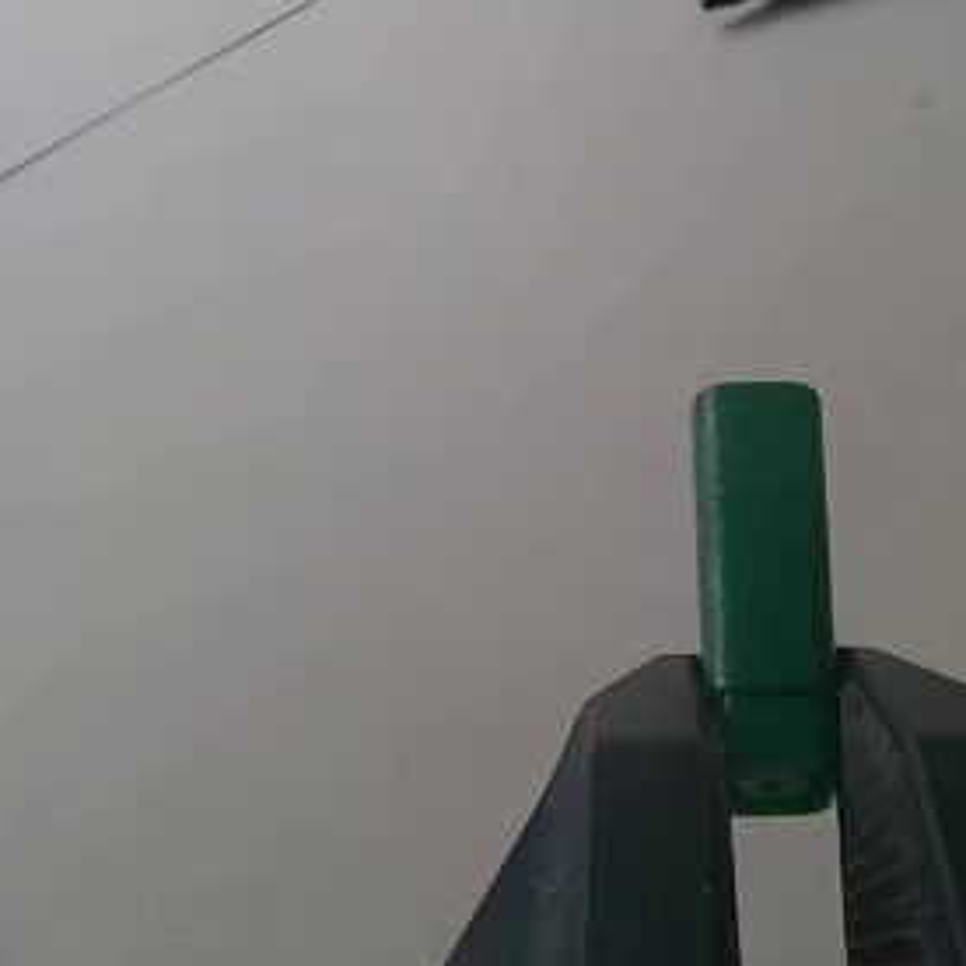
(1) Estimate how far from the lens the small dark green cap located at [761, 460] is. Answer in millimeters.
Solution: 103mm
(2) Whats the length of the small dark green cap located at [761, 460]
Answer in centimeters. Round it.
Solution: 3cm
